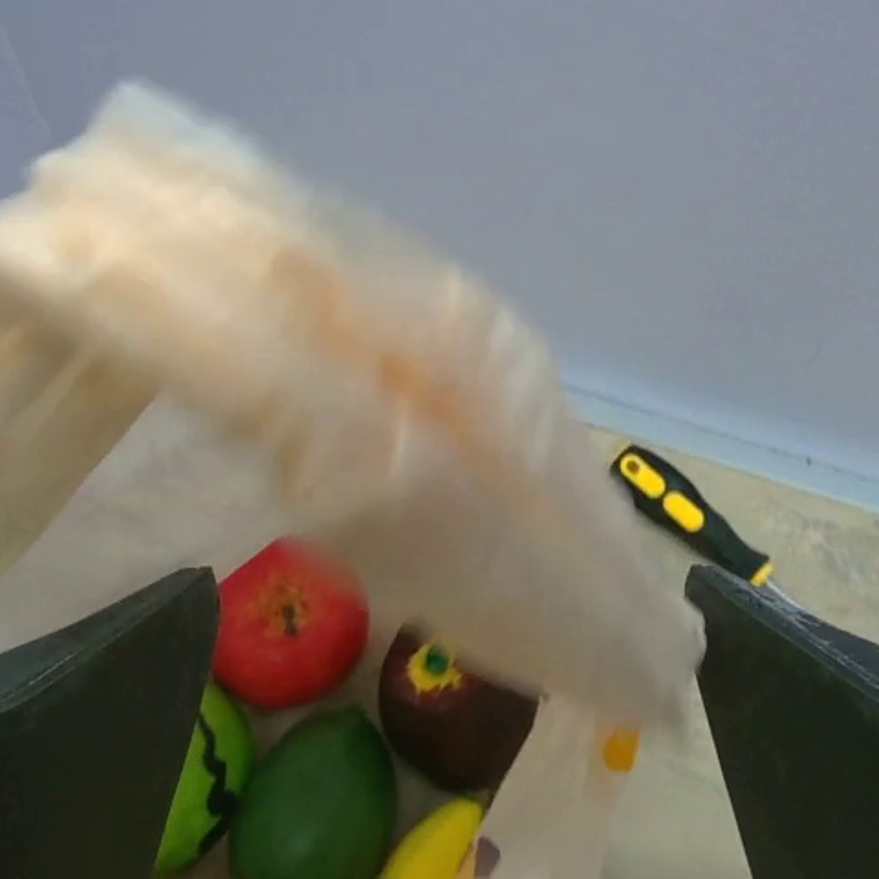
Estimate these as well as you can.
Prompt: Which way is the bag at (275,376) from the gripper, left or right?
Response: left

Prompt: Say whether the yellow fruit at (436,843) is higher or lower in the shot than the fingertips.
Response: lower

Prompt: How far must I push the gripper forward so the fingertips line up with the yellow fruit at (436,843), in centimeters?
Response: 1.3

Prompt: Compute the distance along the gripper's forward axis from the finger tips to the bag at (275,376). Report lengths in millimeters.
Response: 6

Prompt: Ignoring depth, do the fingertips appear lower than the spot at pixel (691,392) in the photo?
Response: yes

